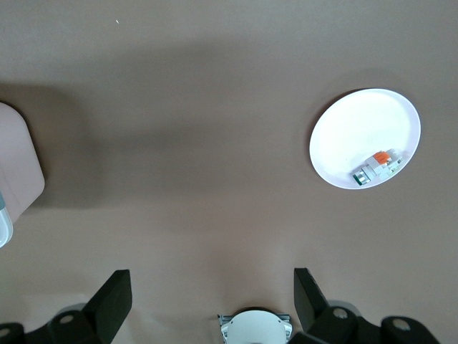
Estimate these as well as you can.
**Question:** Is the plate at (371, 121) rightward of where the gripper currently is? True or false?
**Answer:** True

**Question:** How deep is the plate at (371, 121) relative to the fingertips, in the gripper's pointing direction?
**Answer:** Around 0.321 meters

